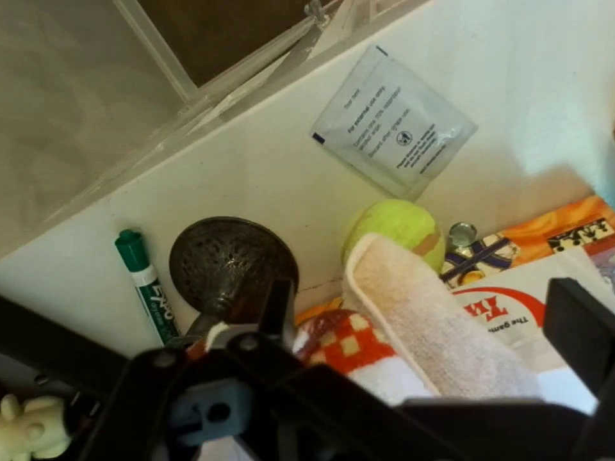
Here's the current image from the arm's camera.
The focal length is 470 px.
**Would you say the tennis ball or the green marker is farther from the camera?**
green marker

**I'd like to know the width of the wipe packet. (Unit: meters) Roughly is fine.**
0.08

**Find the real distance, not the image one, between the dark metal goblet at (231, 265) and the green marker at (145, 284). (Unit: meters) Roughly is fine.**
0.07

